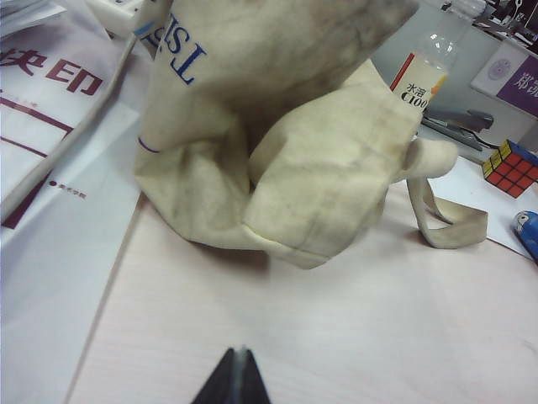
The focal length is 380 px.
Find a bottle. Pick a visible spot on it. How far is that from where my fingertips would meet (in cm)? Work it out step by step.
Where the fingertips would meet: pixel (238, 356), depth ≈ 9.5 cm
Bottle: pixel (419, 80), depth ≈ 57.0 cm
Forward = object depth − fingertip depth = 57.0 − 9.5 = 47.5 cm
Right of the fingertips ≈ 22.2 cm
Down from the fingertips ≈ -22.0 cm
Distance = √(forward² + right² + down²) = √(47.5² + 22.2² + (-22.0)²) = 56.9 cm
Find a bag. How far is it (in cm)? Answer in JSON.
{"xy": [273, 155], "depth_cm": 25.0}
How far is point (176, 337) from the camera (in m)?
0.219
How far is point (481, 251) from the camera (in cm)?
44.2
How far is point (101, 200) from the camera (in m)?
0.253
